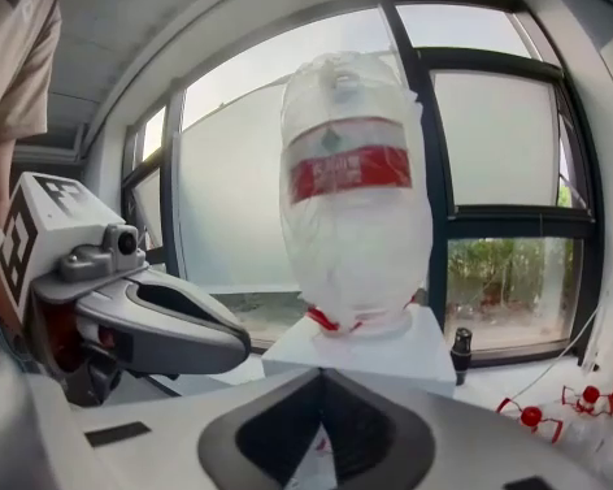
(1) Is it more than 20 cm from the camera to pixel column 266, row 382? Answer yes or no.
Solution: no
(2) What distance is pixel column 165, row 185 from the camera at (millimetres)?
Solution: About 1313 mm.
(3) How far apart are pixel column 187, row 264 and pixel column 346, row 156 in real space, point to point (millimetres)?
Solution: Around 1514 mm, point to point.
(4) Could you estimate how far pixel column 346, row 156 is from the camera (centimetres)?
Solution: Maybe 24.2 cm.
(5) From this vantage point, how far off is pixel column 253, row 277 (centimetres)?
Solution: That's 114.1 cm.
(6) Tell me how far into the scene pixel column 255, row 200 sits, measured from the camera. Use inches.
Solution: 43.3 in, roughly.
